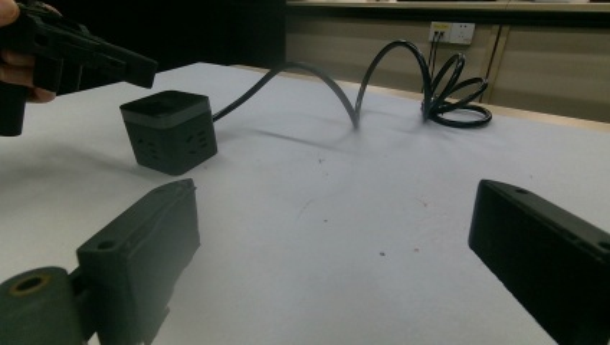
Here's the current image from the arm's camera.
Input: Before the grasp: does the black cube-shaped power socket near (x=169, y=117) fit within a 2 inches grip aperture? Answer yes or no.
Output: No
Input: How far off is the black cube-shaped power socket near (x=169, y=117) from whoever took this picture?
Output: The depth is 25 centimeters.
